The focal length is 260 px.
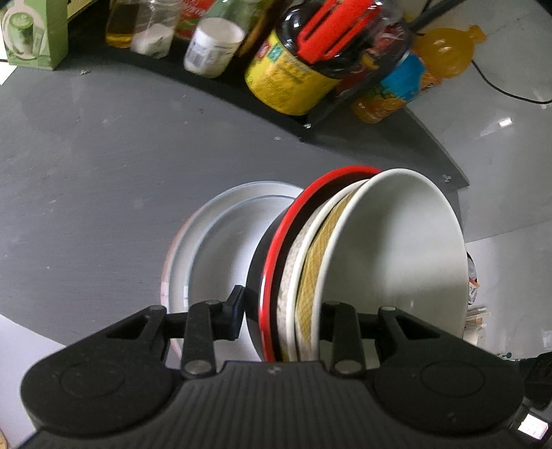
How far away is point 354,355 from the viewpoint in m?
0.06

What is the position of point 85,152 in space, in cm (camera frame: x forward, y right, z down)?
(18.9, -17.8, -7.5)

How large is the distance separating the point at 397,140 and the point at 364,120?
11.4cm

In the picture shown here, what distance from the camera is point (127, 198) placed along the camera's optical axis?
205 mm

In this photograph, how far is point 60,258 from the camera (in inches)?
6.40

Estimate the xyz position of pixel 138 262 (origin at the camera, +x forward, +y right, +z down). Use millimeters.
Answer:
(199, -115, 27)

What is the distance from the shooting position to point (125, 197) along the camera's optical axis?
8.01 inches

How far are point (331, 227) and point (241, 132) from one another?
21.6 cm

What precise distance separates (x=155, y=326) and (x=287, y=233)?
2.83 inches

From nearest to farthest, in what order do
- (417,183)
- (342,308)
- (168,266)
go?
1. (342,308)
2. (417,183)
3. (168,266)

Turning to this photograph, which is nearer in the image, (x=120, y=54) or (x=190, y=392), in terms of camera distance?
(x=190, y=392)

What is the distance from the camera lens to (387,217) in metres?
0.17

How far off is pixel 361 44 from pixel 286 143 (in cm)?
15.5

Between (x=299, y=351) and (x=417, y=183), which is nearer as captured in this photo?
(x=299, y=351)

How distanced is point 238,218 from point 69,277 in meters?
0.16

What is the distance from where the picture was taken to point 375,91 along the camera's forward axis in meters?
0.35

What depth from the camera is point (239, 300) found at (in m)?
0.12

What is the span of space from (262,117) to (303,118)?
0.05m

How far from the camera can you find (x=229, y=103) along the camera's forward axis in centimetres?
28.1

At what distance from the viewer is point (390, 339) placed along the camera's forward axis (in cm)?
7.4

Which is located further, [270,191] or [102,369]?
[270,191]

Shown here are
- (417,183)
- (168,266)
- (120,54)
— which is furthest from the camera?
(120,54)

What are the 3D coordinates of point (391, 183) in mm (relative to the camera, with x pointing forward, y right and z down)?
(148, 74, -30)
